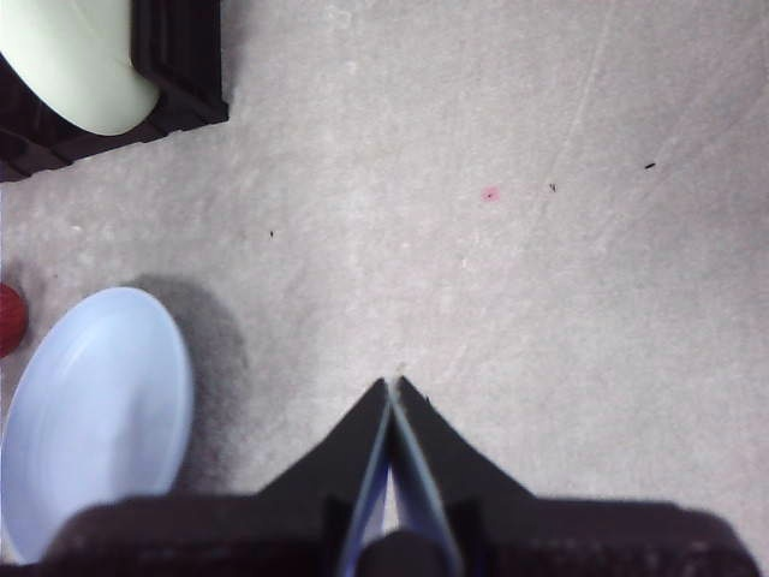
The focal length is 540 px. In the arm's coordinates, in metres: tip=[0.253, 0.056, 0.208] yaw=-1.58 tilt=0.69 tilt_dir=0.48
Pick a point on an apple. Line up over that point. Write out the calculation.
Apple: pixel (10, 317)
Where the gripper would land: (515, 402)
Offset right in the picture ~ -0.402 m
Offset up in the picture ~ 0.067 m
Picture right, in the arm's axes = (cos(yaw), sin(yaw)) = (cos(-1.58), sin(-1.58)) = (-0.009, -1.000)
Picture up, in the arm's axes = (-sin(yaw), cos(yaw)) = (1.000, -0.009)
Move = offset right * picture right + offset up * picture up = -0.402 * (-0.009, -1.000) + 0.067 * (1.000, -0.009) = (0.071, 0.401) m
Target = tip + move = (0.253, 0.056) + (0.071, 0.401) = (0.324, 0.457) m
Distance to move = sqrt(0.071**2 + 0.401**2) = 0.407 m
Lined up already (within 0.02 m)? 0.407 >= 0.02, so no
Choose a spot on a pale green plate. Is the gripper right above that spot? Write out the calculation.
Pale green plate: pixel (72, 61)
Where the gripper would land: (515, 402)
Offset right in the picture ~ -0.219 m
Offset up in the picture ~ 0.187 m
Picture right, in the arm's axes = (cos(yaw), sin(yaw)) = (cos(-1.58), sin(-1.58)) = (-0.009, -1.000)
Picture up, in the arm's axes = (-sin(yaw), cos(yaw)) = (1.000, -0.009)
Move = offset right * picture right + offset up * picture up = -0.219 * (-0.009, -1.000) + 0.187 * (1.000, -0.009) = (0.189, 0.217) m
Target = tip + move = (0.253, 0.056) + (0.189, 0.217) = (0.442, 0.273) m
Distance to move = sqrt(0.189**2 + 0.217**2) = 0.288 m
Lined up (within 0.02 m)? 0.288 >= 0.02, so no
